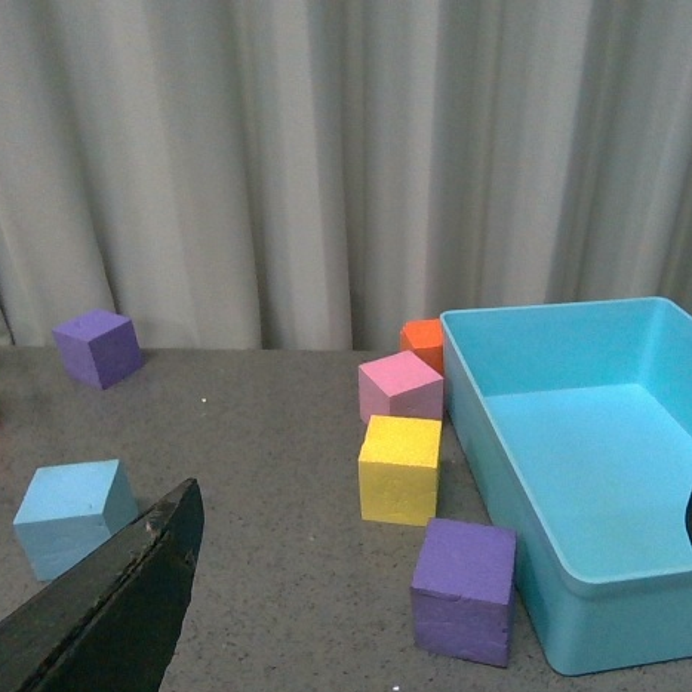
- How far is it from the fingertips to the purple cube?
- 270 mm.
